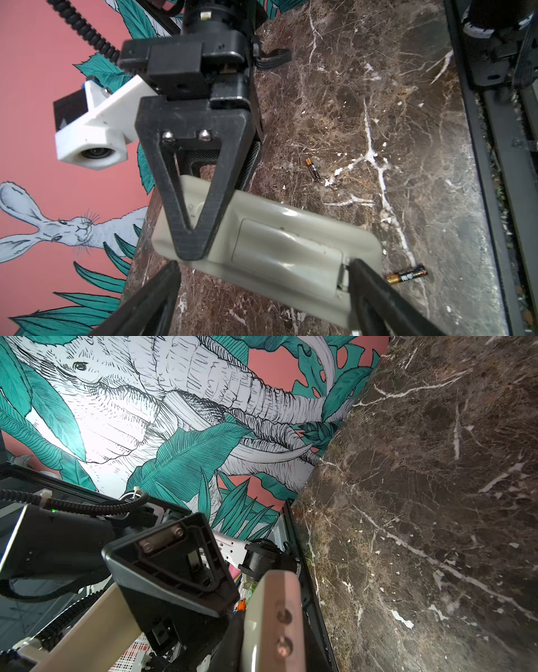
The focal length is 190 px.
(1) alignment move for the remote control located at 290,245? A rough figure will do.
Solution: right: 16 mm, up: 6 mm
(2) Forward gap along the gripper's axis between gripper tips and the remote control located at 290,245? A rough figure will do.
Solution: approximately 10 mm
